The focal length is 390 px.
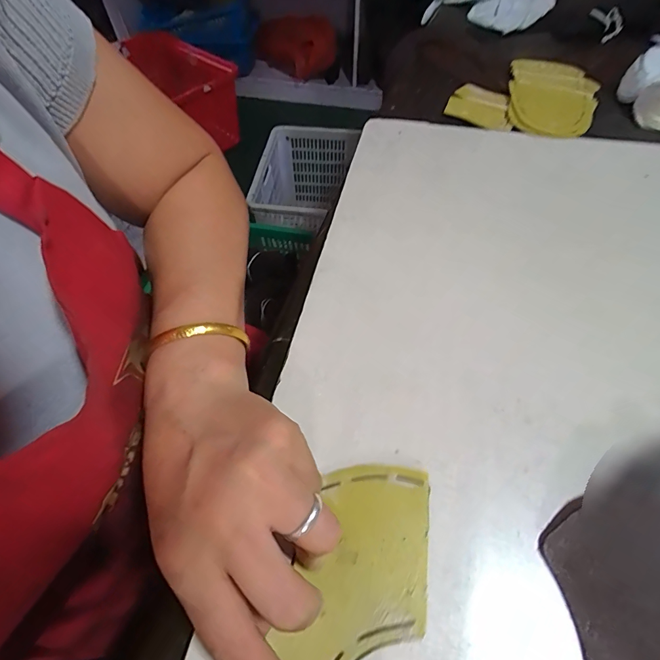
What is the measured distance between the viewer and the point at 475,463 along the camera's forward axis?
236 mm

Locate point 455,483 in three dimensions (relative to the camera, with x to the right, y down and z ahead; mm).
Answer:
(75, 91, 230)

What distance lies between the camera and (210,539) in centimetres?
15.5

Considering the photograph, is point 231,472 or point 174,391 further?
point 174,391

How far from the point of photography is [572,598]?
0.20 metres

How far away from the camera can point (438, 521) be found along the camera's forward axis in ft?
0.72

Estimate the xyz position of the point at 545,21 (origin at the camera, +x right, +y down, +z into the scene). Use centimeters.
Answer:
(37.6, -53.7, 67.4)

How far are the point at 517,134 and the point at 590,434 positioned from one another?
1.173 ft

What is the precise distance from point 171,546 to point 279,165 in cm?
146.2

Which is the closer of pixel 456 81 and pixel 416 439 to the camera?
pixel 416 439

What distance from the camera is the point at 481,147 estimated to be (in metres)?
0.45

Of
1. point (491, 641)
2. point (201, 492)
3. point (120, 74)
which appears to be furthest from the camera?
point (120, 74)

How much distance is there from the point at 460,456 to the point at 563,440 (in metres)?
0.07

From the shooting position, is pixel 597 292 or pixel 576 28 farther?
pixel 576 28

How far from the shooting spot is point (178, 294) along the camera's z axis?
0.24 meters

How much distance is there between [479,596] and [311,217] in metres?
1.04

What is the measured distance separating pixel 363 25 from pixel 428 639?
2.17 metres

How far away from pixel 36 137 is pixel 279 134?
4.278 feet

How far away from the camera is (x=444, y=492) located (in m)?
0.23

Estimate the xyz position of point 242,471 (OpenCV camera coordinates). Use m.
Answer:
(-0.037, 0.059, 0.162)

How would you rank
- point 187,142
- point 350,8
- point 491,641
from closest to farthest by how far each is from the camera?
point 491,641
point 187,142
point 350,8

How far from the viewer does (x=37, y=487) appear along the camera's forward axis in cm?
14.6

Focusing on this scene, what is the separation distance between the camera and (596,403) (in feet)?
0.86
